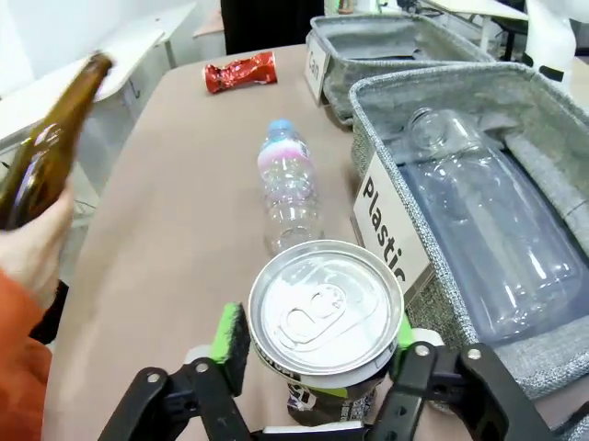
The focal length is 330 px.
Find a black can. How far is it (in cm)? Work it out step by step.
Pixel: (324, 313)
Opposite edges: (250, 332), (397, 332)
Span in the image = 397 - 250 = 147 px
Physical span ≈ 4.9 cm
Depth = focal length × physical span / span in the image = 330 × 4.9 / 147 = 11.0 cm
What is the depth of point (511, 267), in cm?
19.1
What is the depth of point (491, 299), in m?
0.224
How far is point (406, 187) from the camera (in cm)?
19.9
